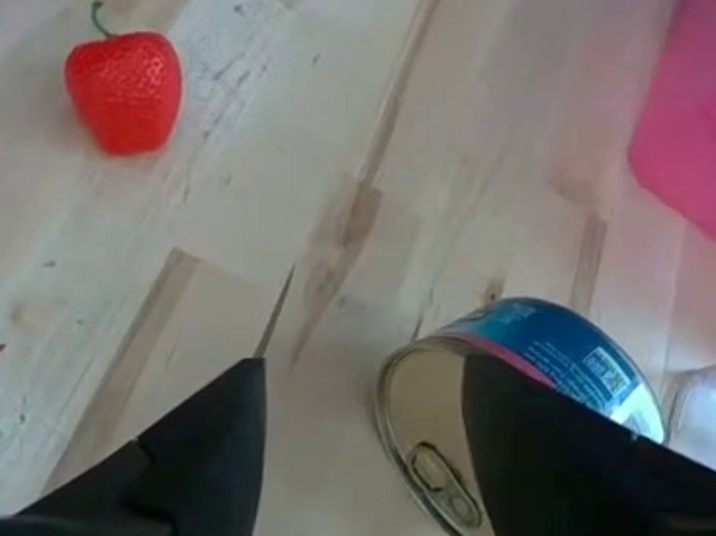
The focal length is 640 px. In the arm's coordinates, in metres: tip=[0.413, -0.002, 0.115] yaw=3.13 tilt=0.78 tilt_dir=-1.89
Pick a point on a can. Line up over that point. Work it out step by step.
Can: at (531, 333)
Where the gripper would land: (245, 460)
Gap right in the image ≈ 0.070 m
Gap up in the image ≈ 0.032 m
Image right, in the arm's axes = (cos(yaw), sin(yaw)) = (cos(3.13), sin(3.13)) = (-1.000, 0.012)
Image up, in the arm's axes = (-sin(yaw), cos(yaw)) = (-0.012, -1.000)
Move = gap right * image right + gap up * image up = 0.070 * (-1.000, 0.012) + 0.032 * (-0.012, -1.000) = (-0.070, -0.031) m
Goal = tip + move = (0.413, -0.002) + (-0.070, -0.031) = (0.343, -0.033) m
Length of the move = sqrt((-0.070)^2 + (-0.031)^2) = 0.077 m
Lined up already (within 0.02 m)? 0.077 >= 0.02, so no
